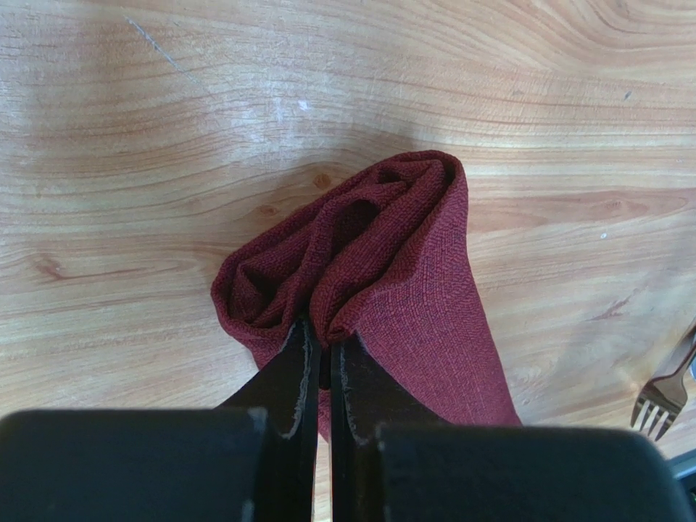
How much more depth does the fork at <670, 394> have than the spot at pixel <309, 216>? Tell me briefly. Depth difference is 17.8 cm.
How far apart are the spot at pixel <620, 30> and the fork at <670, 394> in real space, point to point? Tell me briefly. Roughly 26.0 cm in a straight line.
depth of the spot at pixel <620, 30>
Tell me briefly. Estimated at 16.2 cm.
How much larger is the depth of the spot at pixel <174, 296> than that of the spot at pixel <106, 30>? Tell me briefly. Looks like 4.0 cm.
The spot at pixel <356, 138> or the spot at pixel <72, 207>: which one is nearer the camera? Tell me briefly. The spot at pixel <72, 207> is nearer the lens.
